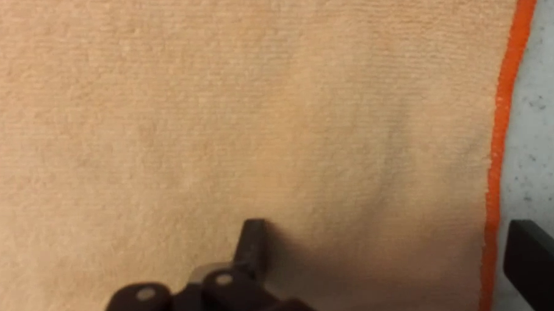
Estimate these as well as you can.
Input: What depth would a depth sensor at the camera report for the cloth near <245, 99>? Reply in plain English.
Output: Looks like 15.9 cm.
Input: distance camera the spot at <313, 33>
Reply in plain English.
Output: 15.7 cm from the camera.
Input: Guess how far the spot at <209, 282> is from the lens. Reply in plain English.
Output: Roughly 11.3 cm.
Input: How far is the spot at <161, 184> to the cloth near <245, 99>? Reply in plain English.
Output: About 4.3 cm apart.
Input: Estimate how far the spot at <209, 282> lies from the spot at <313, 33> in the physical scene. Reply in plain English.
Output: Roughly 9.2 cm in a straight line.
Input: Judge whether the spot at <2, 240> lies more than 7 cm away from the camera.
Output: yes
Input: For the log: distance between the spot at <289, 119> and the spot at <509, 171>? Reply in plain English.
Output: Roughly 8.8 cm in a straight line.
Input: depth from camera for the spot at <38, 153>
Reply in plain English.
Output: Depth: 15.8 cm.
